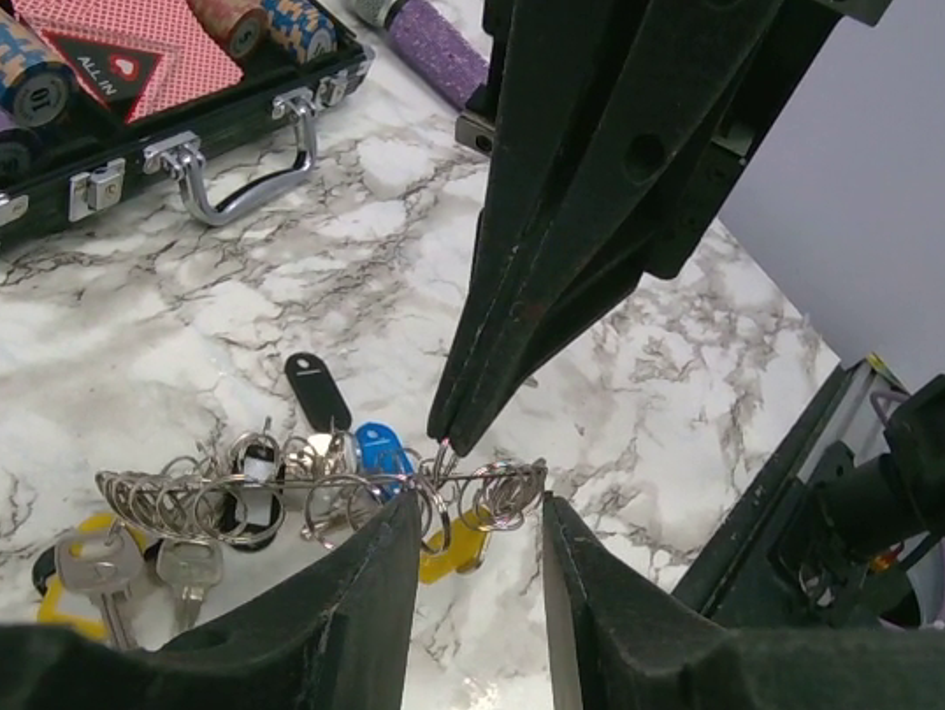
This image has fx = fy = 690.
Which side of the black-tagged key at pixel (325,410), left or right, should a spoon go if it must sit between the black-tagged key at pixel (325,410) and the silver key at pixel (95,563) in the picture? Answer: Left.
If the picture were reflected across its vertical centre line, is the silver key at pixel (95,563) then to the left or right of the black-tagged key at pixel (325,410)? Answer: Right.
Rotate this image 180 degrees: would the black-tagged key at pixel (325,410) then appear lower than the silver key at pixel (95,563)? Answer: Yes.
